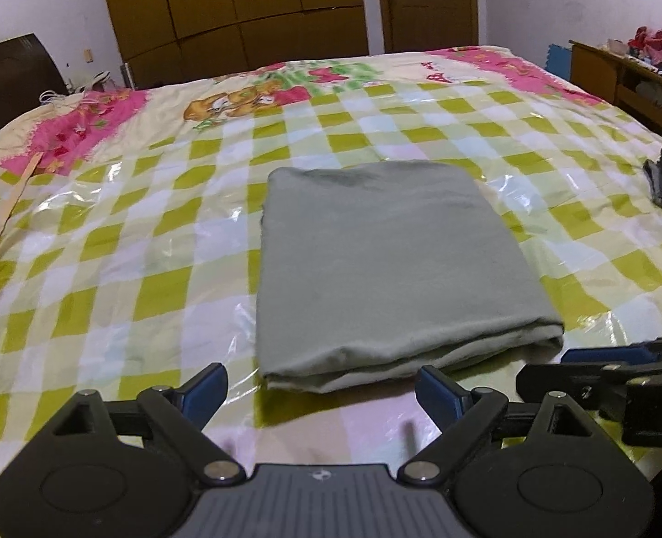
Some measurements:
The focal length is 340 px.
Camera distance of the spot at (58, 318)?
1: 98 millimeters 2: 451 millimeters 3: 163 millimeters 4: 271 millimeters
4
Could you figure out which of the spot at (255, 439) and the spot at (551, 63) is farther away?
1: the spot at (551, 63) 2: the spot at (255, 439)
1
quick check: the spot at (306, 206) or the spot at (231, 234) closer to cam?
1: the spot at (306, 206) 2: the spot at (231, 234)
1
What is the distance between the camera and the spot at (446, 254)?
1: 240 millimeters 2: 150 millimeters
1
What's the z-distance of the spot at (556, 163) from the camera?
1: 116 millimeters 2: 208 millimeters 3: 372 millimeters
3
